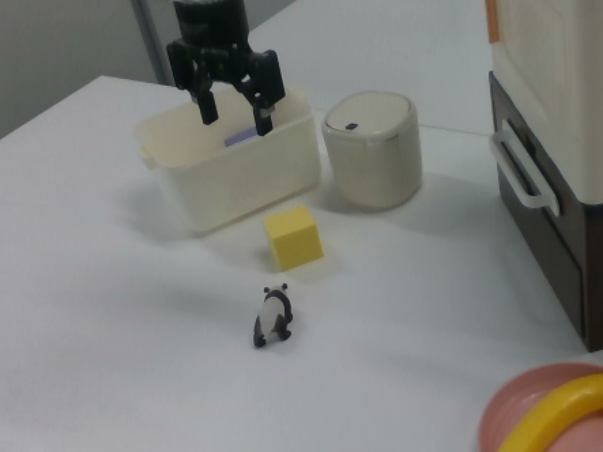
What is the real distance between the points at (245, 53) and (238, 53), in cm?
0.9
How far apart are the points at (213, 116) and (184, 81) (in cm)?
5.6
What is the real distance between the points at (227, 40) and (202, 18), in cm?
3.6
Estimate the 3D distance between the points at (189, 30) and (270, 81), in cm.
10.1
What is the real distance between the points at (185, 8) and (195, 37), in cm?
3.2
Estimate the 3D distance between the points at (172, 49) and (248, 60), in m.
0.106
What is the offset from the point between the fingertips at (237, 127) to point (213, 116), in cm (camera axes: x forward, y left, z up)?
1.7, 3.4, 1.4
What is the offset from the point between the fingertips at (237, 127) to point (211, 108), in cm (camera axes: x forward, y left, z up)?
1.2, 3.4, 2.4
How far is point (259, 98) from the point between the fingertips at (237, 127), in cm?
7.1
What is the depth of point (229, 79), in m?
0.939
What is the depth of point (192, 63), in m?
0.993
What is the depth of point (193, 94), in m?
0.987
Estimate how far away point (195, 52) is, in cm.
95.2
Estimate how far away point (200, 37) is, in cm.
90.0
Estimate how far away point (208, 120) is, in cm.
101.1
